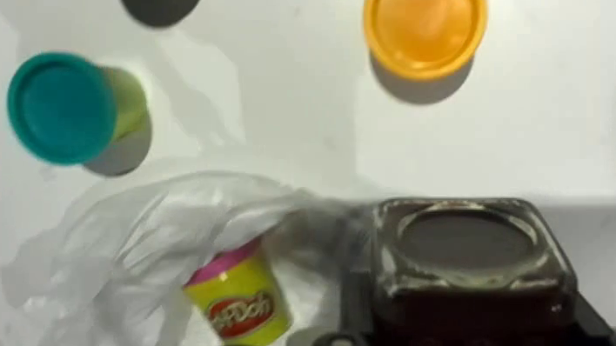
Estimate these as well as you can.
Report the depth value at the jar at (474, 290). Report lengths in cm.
roughly 13.4 centimetres
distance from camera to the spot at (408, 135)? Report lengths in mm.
roughly 328 millimetres
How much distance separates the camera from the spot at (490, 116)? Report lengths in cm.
roughly 31.9 centimetres
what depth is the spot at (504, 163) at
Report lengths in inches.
roughly 12.7 inches
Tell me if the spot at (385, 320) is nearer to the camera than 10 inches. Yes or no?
yes
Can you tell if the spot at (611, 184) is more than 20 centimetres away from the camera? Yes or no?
yes
